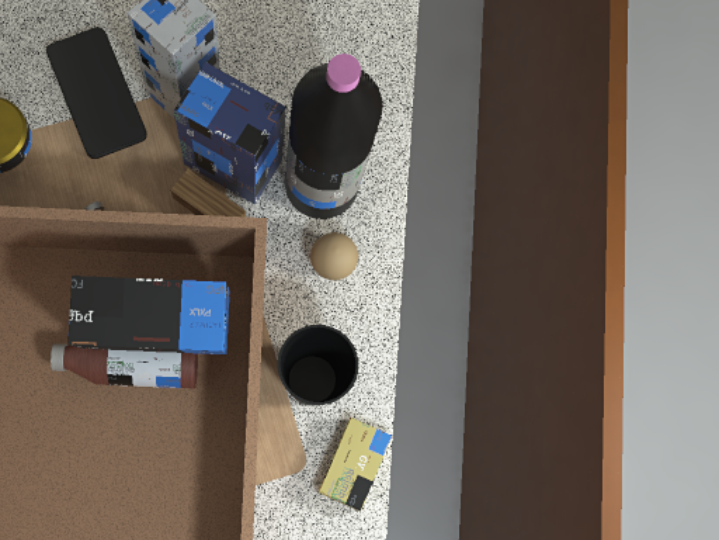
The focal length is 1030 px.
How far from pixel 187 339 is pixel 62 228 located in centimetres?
20.3

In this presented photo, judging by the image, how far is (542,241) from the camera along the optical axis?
4.549 ft

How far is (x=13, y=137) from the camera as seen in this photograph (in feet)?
3.821

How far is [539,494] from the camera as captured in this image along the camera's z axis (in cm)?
128.1

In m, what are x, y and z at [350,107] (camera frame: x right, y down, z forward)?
(-0.009, -0.149, 0.957)

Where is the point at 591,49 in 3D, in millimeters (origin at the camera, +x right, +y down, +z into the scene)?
(272, -258, 1246)

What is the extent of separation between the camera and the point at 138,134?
120.9cm

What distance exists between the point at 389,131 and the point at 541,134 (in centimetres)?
29.4

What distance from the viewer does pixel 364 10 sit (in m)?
1.285

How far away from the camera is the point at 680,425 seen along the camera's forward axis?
1.835m

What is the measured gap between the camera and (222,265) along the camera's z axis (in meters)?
1.185

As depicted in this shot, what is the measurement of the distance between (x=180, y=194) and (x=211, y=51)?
168 mm

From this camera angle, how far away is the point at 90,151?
1.198 meters

